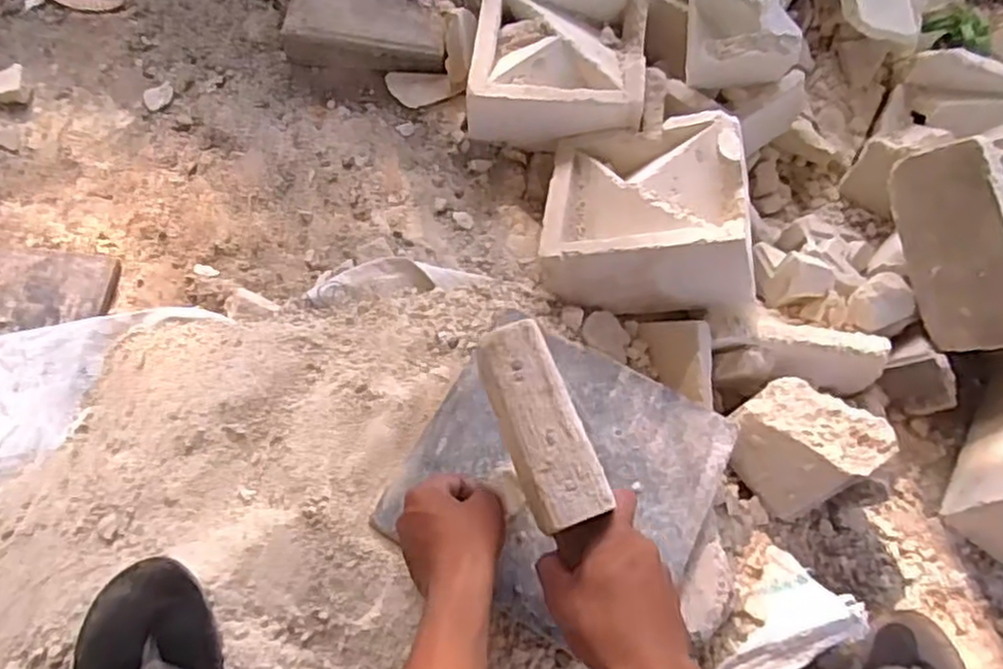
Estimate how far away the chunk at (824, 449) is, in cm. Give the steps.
Edge pixels: (767, 512), (884, 417)
True size ≈ 14.1 cm
Apparent size = √((884 - 767)² + (512 - 417)²) = 151 px
Focal length ≈ 720 px
Depth = focal length × true size / apparent size = 720 × 14.1 / 151 = 67.2 cm
